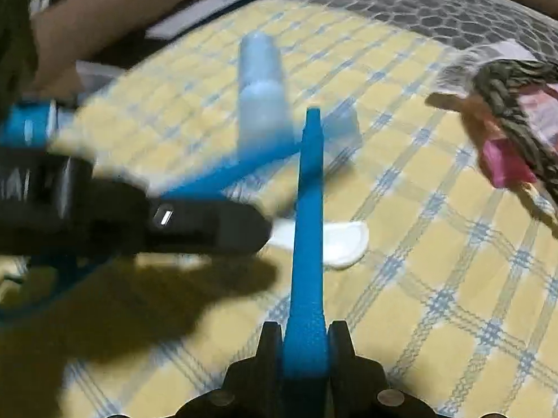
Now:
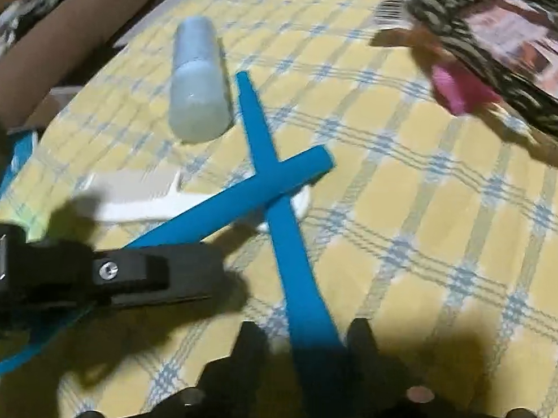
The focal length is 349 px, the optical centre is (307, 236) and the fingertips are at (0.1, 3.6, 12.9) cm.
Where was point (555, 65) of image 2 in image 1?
out of view
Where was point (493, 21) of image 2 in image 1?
[536, 104]
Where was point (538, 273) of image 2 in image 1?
[547, 334]
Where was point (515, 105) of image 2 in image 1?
[552, 191]
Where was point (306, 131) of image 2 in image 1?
[368, 176]
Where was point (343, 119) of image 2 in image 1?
[401, 172]
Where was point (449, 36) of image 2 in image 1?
[509, 120]
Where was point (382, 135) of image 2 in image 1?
[435, 195]
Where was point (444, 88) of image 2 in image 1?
[492, 162]
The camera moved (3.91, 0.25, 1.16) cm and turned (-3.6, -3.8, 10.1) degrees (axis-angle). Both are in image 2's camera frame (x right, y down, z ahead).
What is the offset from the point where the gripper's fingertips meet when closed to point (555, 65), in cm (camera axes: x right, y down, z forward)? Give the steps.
Match in image 1: out of view, so can't triangulate
Depth by eye ≈ 15.6 cm
Right of the camera ≈ 15.4 cm
Down from the camera ≈ -10.7 cm
Offset = (right, down, depth) - fingertips = (15.4, -10.7, 15.6) - (0.1, 3.6, 12.9) = (15.3, -14.3, 2.7) cm
Between the fingers? no
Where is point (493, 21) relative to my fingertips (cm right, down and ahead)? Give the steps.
Match in image 1: (536, 104)
Lens distortion: too large to triangulate
Depth by eye ≈ 16.7 cm
Right of the camera ≈ 11.8 cm
Down from the camera ≈ -13.7 cm
Offset = (right, down, depth) - fingertips = (11.8, -13.7, 16.7) - (0.1, 3.6, 12.9) = (11.7, -17.3, 3.8) cm
Between the fingers? no
